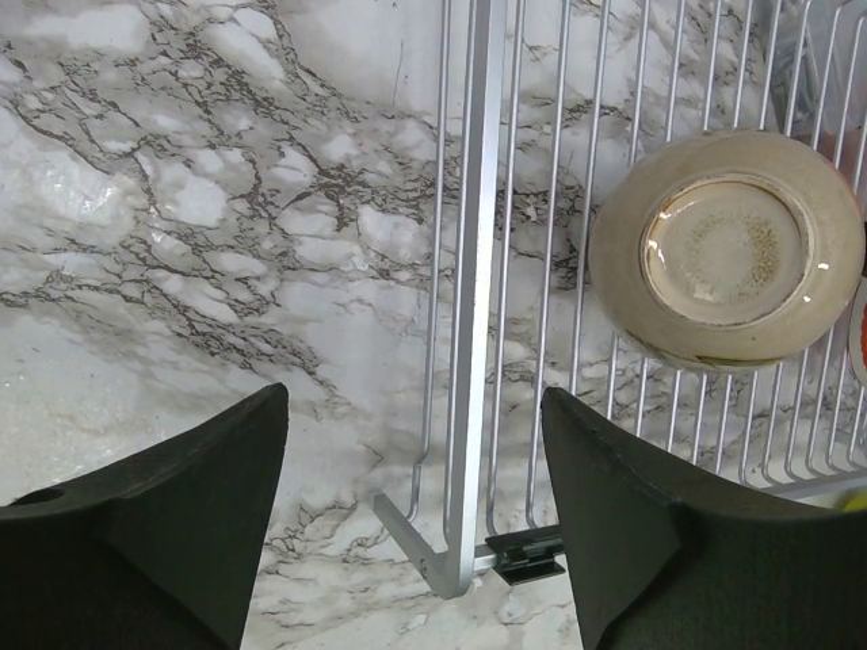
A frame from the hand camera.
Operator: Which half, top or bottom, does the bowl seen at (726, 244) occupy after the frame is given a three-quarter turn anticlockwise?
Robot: Bottom
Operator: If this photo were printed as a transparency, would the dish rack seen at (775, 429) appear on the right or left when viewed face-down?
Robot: Left
